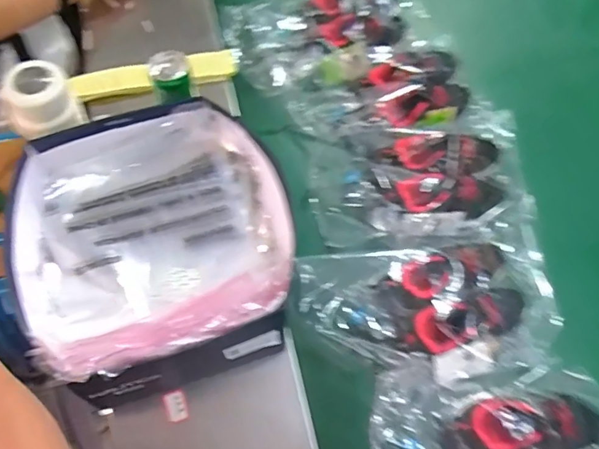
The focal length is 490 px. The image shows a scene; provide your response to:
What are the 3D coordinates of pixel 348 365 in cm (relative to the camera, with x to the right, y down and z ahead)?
(6.1, 18.2, 63.0)

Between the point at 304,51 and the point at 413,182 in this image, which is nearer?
the point at 413,182

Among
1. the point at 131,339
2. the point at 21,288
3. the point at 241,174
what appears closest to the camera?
the point at 131,339

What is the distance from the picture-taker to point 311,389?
63.2 centimetres

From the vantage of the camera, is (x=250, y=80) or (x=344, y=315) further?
(x=250, y=80)

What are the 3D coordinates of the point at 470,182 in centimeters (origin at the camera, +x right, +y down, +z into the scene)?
(22.5, -5.4, 69.6)

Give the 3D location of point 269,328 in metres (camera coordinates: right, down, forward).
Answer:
(-0.035, 0.117, 0.539)

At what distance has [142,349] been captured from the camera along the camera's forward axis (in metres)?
0.484

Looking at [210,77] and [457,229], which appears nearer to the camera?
[457,229]

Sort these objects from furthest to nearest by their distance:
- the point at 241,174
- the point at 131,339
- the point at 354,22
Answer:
1. the point at 354,22
2. the point at 241,174
3. the point at 131,339

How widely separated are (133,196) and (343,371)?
0.360 meters

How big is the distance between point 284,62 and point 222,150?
0.726 ft

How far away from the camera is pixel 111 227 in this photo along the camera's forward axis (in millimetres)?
624

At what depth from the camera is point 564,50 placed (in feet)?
3.032

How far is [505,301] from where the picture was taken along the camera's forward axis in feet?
2.168

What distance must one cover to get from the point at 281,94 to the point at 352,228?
0.863ft

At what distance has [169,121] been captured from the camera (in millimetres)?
656

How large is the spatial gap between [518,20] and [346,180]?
49.2 centimetres

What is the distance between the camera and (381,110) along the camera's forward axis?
0.735 m

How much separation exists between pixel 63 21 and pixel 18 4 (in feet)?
0.417

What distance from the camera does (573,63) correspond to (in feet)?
3.006

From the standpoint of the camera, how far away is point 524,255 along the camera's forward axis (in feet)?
2.294
